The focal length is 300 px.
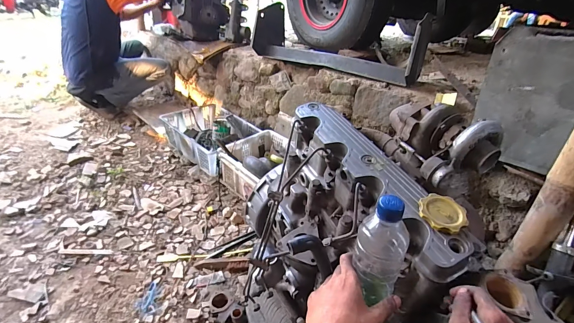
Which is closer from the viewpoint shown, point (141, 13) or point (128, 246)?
point (128, 246)

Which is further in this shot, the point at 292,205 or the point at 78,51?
the point at 78,51

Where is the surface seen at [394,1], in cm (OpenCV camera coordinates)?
(78.1, -115.9, 212.1)

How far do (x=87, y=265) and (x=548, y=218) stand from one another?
148.3cm

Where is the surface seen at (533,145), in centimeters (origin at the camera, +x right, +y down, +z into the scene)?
(74.7, -4.9, 86.9)

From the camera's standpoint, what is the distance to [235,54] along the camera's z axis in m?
1.81

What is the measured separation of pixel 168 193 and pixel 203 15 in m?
1.15

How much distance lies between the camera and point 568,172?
0.75m

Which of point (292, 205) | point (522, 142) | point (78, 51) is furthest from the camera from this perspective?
point (78, 51)

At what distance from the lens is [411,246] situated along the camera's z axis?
496 millimetres

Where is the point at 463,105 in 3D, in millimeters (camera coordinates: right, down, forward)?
(665, -212, 1089)

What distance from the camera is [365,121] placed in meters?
1.31

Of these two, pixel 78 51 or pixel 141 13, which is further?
pixel 141 13

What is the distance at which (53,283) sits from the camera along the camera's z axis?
1.04 m

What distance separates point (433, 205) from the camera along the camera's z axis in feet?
1.61

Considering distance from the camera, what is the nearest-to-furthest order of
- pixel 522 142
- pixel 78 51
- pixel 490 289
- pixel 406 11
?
1. pixel 490 289
2. pixel 522 142
3. pixel 78 51
4. pixel 406 11

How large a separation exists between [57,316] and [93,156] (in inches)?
36.69

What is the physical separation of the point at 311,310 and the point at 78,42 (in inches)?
77.98

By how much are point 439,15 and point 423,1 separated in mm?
527

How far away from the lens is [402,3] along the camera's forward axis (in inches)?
84.98

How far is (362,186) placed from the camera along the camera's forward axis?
20.66 inches

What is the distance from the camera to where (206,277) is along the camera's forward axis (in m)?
1.09

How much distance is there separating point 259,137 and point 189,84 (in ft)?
2.67
